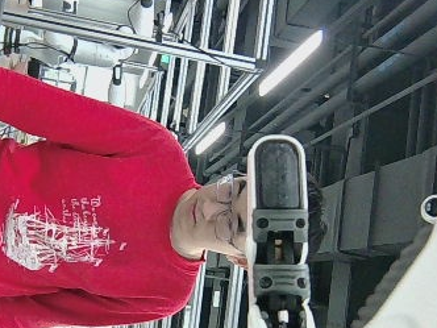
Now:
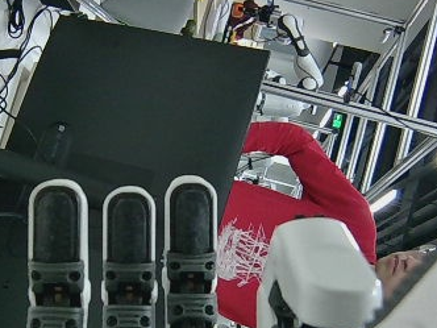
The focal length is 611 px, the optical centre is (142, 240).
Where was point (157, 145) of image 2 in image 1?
out of view
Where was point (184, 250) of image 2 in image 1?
moved
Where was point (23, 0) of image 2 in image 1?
out of view
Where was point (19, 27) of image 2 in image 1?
out of view
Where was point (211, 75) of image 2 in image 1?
out of view
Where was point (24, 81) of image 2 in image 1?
out of view
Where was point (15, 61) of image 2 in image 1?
out of view
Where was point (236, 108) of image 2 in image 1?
out of view
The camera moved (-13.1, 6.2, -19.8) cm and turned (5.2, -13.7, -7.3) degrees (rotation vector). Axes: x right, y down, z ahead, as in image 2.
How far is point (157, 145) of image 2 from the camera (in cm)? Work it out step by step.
Match in image 1: out of view, so can't triangulate
Depth by eye ~ 80.2 cm
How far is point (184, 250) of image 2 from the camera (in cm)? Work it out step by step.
Match in image 1: it moved, so can't triangulate
Depth by eye ~ 21.7 cm
